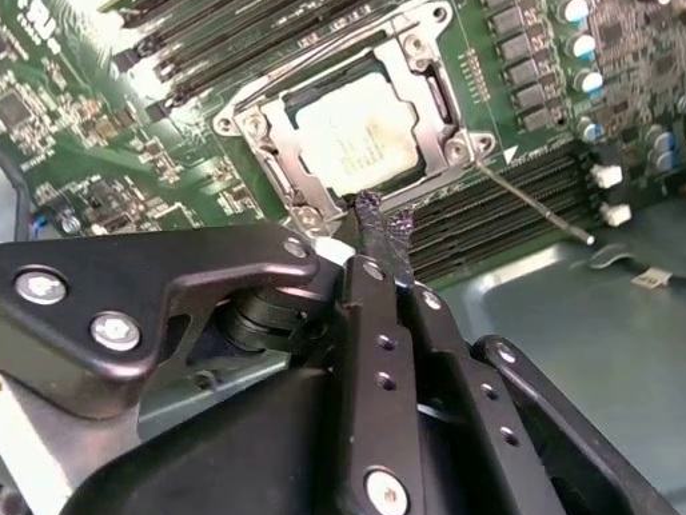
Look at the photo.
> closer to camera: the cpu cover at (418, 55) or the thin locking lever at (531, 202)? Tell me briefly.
The cpu cover is in front.
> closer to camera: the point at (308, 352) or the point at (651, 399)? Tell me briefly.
The point at (308, 352) is in front.
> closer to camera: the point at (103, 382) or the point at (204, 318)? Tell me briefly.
The point at (103, 382) is in front.
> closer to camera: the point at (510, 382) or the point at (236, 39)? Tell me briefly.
The point at (510, 382) is in front.
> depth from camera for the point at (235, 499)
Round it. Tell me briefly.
Roughly 0.06 meters.
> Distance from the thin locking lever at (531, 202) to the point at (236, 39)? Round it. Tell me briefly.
The distance is about 0.14 meters.
